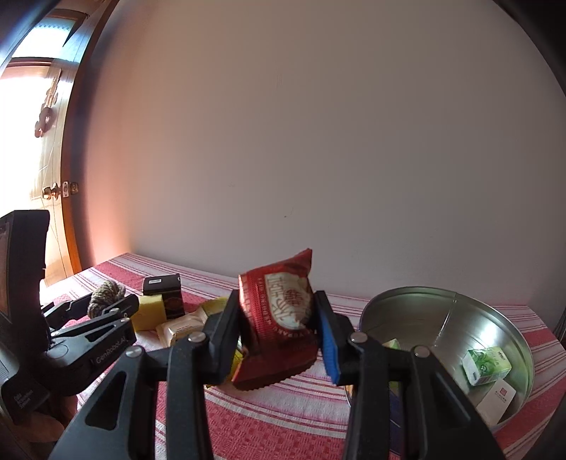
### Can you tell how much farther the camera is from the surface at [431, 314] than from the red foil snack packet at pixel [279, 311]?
I'd say 16.9 centimetres.

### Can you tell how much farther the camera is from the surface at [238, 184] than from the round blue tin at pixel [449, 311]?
I'd say 14.6 centimetres.

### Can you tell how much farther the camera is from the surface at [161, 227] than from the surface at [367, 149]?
I'd say 17.6 centimetres.

